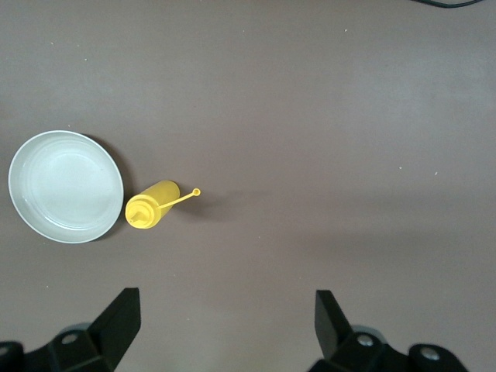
Gripper needs to face the yellow squeeze bottle. What's the shift across and up/down?
Options: 12 centimetres to the left / 1 centimetre up | 12 centimetres to the right / 1 centimetre up

12 centimetres to the left / 1 centimetre up

For this image, determine the depth of the yellow squeeze bottle.
Options: 40 centimetres | 70 centimetres

40 centimetres

